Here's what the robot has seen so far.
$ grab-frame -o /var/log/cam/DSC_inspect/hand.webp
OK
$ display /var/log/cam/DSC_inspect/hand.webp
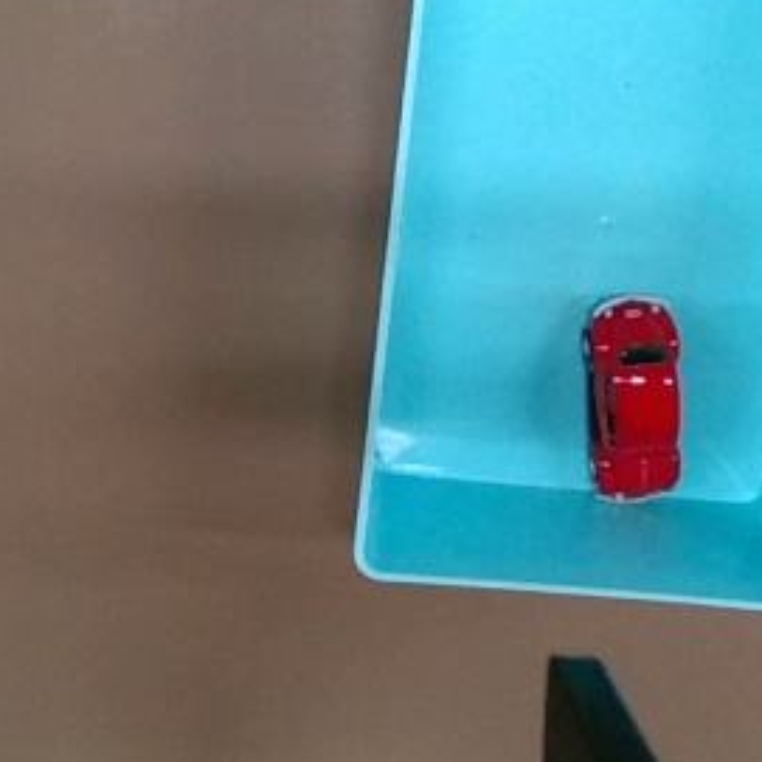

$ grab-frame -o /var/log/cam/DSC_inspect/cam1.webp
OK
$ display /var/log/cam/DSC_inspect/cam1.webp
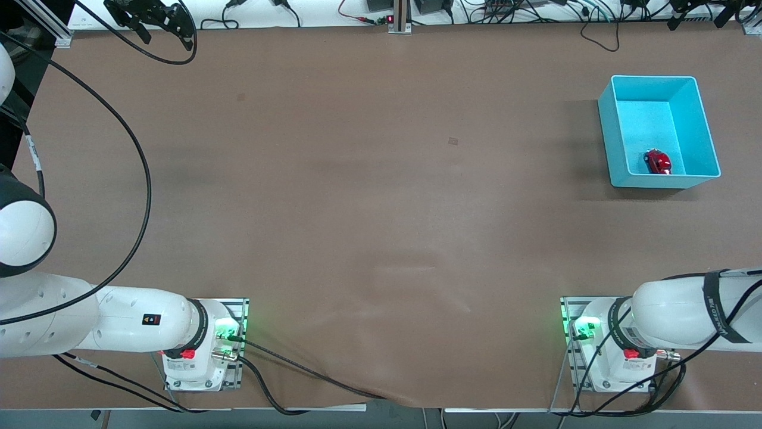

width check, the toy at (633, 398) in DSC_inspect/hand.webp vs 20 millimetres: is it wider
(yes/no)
yes

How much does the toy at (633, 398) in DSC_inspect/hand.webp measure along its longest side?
106 millimetres

